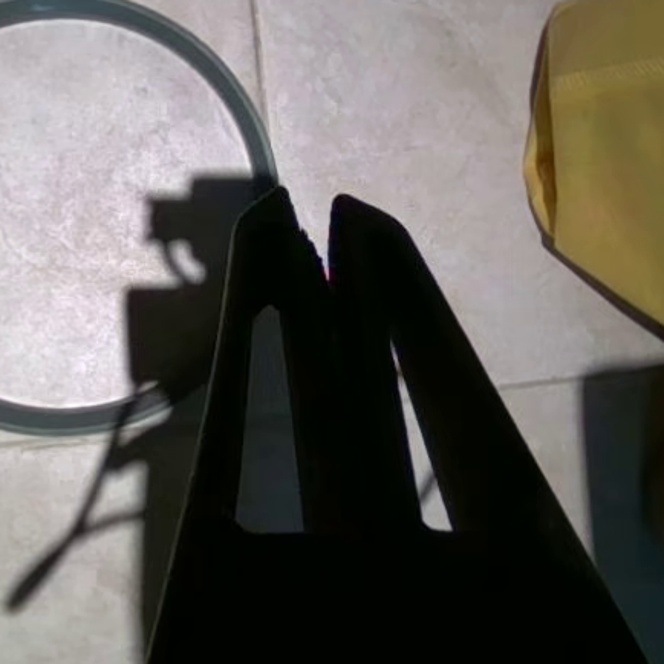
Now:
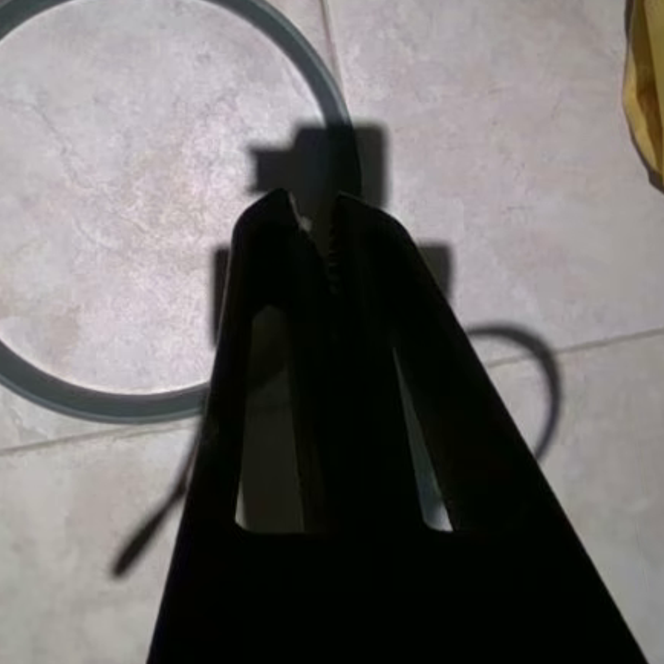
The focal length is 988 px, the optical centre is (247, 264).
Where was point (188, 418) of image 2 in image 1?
[98, 433]
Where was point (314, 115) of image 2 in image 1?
[241, 155]
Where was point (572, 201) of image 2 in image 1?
[472, 256]
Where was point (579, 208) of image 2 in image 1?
[477, 263]
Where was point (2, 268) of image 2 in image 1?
out of view
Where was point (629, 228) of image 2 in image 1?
[521, 285]
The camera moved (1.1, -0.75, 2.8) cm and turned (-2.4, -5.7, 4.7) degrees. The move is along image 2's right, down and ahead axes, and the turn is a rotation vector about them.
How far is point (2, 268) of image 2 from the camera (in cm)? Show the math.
Same point in image 1: out of view, so can't triangulate
Estimated depth ≈ 56.4 cm
